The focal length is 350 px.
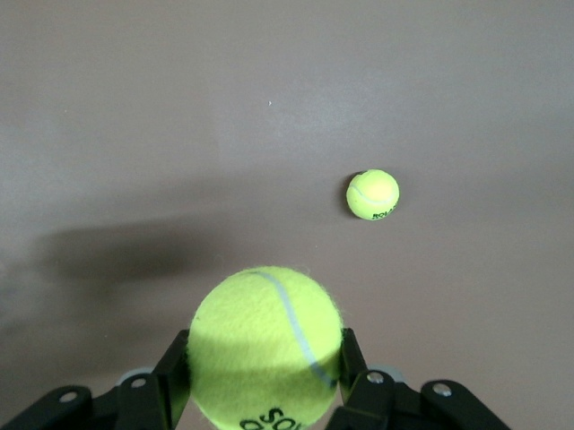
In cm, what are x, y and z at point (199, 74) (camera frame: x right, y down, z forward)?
(-11.7, -18.4, 44.9)

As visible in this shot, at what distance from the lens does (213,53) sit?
1.462 feet

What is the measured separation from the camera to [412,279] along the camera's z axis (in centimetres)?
52.7

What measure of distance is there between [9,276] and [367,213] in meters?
0.497

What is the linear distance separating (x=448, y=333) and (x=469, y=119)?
1.085 ft

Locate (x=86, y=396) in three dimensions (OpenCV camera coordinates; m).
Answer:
(-0.061, 0.054, 0.104)

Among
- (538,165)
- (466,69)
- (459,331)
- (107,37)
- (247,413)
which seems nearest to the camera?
(247,413)

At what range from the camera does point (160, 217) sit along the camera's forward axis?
0.479 metres

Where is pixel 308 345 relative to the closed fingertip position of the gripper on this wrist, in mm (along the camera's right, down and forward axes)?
(18, -13, -37)

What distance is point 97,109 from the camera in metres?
0.447

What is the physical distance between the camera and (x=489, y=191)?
0.511 m

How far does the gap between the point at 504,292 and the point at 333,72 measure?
429 mm

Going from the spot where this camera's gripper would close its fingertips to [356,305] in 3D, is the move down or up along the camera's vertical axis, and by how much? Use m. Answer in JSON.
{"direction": "down", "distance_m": 0.075}

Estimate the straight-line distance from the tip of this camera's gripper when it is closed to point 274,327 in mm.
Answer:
42

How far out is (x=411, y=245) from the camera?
51.7 cm

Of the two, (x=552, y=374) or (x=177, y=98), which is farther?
(x=552, y=374)

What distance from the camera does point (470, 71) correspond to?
477mm

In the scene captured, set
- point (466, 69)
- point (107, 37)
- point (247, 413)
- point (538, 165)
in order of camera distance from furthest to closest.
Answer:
point (538, 165)
point (466, 69)
point (107, 37)
point (247, 413)

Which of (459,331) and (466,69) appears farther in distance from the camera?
(459,331)

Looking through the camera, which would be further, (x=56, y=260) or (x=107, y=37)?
(x=56, y=260)

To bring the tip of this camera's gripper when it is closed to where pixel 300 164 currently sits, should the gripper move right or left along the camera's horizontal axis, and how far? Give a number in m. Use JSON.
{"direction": "right", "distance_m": 0.027}

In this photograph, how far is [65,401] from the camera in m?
0.100

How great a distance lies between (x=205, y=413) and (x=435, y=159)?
18.35 inches

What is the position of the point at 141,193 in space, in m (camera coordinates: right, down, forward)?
(-0.201, -0.031, 0.471)

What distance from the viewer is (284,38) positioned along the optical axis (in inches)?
17.70

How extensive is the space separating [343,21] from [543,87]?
0.986ft

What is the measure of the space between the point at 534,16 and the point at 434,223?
0.310 meters
